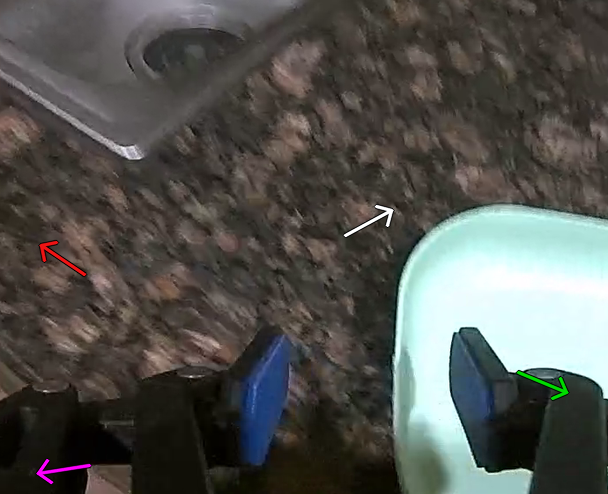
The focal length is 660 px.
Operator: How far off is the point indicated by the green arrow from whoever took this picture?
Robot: 9.2 centimetres
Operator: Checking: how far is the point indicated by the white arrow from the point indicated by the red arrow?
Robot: 12.9 centimetres
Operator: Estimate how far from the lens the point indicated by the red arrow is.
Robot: 21.8 centimetres
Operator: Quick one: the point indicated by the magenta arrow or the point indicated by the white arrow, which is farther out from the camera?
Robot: The point indicated by the white arrow
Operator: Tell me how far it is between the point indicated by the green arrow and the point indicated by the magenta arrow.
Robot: 7.4 centimetres
